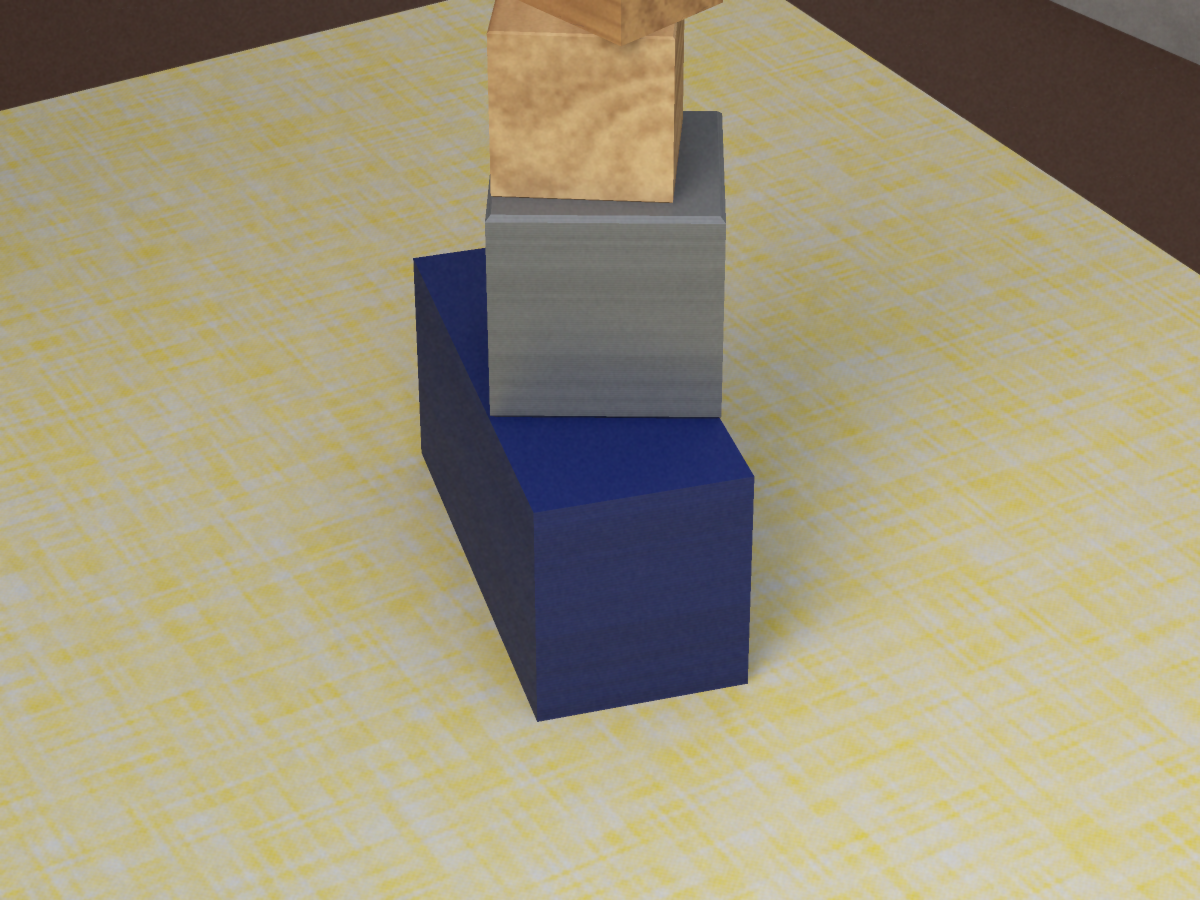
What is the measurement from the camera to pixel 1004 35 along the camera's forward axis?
114.80 inches

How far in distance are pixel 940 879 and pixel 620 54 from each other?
173mm

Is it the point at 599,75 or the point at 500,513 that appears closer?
the point at 599,75

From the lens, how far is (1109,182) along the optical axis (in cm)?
266.4

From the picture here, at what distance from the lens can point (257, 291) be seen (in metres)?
0.77

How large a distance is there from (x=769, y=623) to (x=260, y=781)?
11.9 cm

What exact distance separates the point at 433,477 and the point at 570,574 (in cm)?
10.0

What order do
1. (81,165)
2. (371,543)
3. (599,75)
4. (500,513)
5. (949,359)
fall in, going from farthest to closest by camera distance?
1. (81,165)
2. (949,359)
3. (371,543)
4. (500,513)
5. (599,75)

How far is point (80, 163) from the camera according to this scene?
826 mm

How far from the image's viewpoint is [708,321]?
0.60m

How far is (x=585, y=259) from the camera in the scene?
1.957 feet

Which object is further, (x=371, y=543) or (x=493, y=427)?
(x=371, y=543)

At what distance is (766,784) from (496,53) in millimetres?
157

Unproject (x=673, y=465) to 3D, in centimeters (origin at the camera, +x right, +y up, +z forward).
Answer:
(1.5, -0.3, 60.4)

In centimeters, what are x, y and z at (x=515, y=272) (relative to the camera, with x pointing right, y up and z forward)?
(-1.7, 3.6, 59.9)

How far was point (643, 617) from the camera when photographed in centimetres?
61.2

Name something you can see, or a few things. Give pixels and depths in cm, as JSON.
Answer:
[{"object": "block", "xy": [584, 523], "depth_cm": 59.5}]

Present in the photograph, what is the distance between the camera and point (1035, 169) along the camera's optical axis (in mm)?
822
